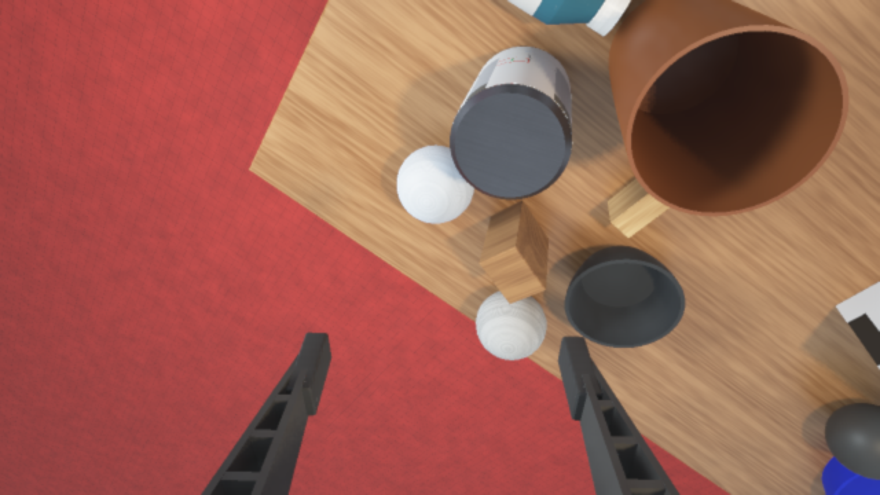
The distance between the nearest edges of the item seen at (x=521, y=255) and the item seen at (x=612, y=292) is 1.1 inches.
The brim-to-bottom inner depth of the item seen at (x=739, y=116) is 5.8 inches.
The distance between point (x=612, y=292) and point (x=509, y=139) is 9.3 inches.
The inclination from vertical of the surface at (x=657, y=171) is 0 degrees.
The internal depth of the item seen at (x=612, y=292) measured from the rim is 1.5 inches.
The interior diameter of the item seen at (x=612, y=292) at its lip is 3.6 inches.
